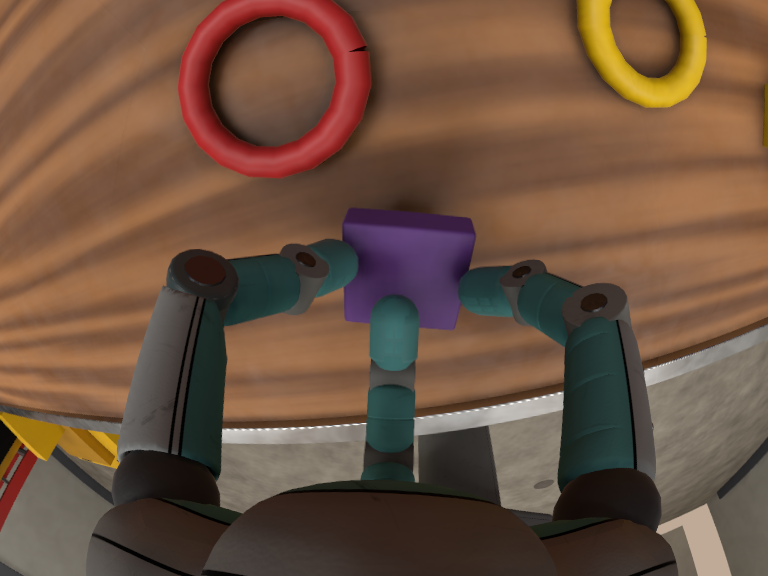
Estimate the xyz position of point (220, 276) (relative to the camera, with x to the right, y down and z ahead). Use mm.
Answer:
(-47, -3, 94)

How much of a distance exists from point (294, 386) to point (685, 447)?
3390 mm

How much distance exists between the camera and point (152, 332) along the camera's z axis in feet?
0.239

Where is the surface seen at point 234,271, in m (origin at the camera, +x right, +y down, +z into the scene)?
(-0.045, -0.005, 0.100)

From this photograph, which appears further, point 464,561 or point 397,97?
point 397,97

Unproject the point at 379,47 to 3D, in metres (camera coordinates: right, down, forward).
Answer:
(-0.002, -0.121, 0.149)

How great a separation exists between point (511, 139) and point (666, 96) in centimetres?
9.9

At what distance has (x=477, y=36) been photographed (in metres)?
0.143

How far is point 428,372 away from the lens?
27.1 cm

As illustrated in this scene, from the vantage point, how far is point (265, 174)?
0.569 ft

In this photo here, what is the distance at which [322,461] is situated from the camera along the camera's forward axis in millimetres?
1980

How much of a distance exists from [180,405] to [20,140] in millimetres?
322

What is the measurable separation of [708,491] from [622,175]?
20.149ft

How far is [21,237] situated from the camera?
0.709 feet

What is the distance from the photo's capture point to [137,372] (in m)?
0.065

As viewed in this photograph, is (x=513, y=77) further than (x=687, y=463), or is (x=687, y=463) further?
(x=687, y=463)

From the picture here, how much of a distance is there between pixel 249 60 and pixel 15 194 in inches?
10.89

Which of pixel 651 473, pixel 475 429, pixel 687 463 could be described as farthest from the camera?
pixel 687 463

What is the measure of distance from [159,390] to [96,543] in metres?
0.035

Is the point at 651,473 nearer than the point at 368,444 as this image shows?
Yes

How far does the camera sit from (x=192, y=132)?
0.159 m

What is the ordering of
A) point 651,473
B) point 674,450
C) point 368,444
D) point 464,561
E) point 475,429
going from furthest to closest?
point 674,450 → point 475,429 → point 368,444 → point 651,473 → point 464,561

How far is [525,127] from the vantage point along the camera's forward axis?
16.7 centimetres
